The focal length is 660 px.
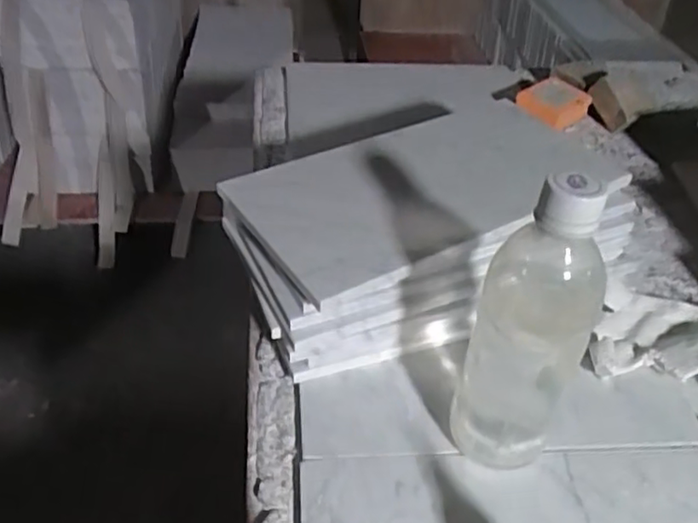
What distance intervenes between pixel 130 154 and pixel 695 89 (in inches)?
50.37

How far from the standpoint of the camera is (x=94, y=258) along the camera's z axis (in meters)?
1.682

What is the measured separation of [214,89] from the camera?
1.844 m

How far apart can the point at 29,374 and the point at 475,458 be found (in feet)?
4.658

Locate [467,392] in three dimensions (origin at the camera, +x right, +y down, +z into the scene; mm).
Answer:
(75, 83, 422)

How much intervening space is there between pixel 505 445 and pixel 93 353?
4.595ft

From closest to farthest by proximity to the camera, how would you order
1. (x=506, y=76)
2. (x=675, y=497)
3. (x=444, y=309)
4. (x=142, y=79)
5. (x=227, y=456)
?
1. (x=675, y=497)
2. (x=444, y=309)
3. (x=506, y=76)
4. (x=227, y=456)
5. (x=142, y=79)

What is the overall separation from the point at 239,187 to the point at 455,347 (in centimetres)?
21.1

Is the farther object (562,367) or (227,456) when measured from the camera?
(227,456)

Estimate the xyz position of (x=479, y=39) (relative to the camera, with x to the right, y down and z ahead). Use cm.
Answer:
(43.2, -73.6, 220.1)

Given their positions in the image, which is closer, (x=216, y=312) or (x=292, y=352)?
(x=292, y=352)

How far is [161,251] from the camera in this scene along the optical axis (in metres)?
1.685

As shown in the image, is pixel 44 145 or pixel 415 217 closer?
pixel 415 217

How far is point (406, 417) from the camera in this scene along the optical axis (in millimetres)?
469

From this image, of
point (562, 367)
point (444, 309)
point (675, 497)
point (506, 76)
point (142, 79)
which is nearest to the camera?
point (562, 367)

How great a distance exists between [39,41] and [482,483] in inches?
62.66

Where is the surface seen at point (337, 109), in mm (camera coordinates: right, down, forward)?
(-17, -226, 985)

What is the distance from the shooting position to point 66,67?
5.258 ft

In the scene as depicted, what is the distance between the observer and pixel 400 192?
51.5 centimetres

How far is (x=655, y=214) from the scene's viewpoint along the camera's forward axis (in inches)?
26.79

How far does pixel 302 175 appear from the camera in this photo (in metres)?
0.527

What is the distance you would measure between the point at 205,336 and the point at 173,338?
81mm

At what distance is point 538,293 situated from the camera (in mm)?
390
